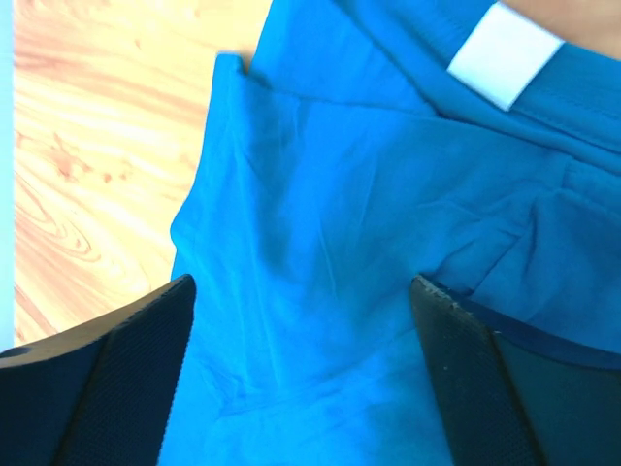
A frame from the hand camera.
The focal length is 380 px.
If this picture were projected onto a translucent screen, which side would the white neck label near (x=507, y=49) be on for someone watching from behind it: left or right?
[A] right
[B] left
[B]
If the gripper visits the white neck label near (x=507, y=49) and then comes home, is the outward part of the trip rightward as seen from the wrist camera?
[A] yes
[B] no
[A]
